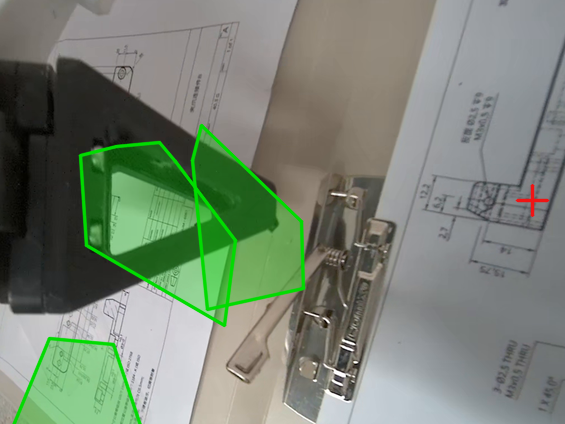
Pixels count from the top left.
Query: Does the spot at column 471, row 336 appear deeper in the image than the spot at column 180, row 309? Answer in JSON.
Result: {"estimate": false}
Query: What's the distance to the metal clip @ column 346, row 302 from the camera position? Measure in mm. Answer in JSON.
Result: {"estimate_mm": 175}
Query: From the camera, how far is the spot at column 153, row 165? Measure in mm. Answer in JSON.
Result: {"estimate_mm": 126}
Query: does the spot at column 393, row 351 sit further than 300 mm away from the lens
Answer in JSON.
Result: {"estimate": false}
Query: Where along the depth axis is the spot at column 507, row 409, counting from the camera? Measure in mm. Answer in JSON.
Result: {"estimate_mm": 152}
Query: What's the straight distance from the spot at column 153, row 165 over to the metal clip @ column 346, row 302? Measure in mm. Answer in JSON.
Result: {"estimate_mm": 101}
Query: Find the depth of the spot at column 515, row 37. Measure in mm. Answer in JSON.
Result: {"estimate_mm": 171}
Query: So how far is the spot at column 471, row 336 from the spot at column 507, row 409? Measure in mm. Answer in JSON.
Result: {"estimate_mm": 24}
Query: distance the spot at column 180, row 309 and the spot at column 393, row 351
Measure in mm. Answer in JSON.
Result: {"estimate_mm": 108}
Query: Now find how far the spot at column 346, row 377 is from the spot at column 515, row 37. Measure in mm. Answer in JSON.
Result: {"estimate_mm": 136}
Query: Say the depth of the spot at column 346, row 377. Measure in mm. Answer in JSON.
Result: {"estimate_mm": 170}
